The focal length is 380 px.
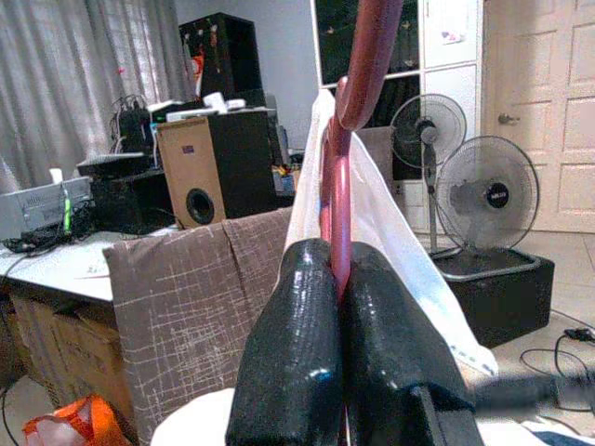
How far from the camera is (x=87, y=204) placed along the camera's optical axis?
53.05 inches

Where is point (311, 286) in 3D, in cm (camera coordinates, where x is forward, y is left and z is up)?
(7.0, -0.3, -1.2)

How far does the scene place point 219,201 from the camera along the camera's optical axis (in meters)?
1.09

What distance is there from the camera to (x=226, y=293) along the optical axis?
0.59 meters

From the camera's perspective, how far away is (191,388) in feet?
1.79

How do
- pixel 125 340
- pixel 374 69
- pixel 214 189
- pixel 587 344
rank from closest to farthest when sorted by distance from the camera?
pixel 374 69, pixel 125 340, pixel 214 189, pixel 587 344

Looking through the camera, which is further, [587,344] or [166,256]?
[587,344]

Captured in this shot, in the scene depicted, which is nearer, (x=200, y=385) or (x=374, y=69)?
(x=374, y=69)

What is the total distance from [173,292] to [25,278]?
2.071ft

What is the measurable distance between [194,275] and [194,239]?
5.6cm

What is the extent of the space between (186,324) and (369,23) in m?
0.56

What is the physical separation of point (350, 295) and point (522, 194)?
1.59 metres

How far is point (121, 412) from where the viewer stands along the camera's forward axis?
105.5 centimetres

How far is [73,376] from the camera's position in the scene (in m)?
1.21

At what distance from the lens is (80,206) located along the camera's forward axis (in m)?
1.37

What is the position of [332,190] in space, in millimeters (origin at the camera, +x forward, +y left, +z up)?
(87, -8, 7)

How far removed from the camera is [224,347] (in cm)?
58.2

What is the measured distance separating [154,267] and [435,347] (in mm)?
548

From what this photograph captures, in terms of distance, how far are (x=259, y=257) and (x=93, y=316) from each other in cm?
69.8

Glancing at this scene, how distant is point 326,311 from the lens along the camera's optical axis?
6.6 cm

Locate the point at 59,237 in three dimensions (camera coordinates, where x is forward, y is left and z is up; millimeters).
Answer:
(1212, 772, -46)

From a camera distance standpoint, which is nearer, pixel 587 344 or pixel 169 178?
pixel 169 178

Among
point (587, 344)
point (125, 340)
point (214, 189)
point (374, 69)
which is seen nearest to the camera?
point (374, 69)
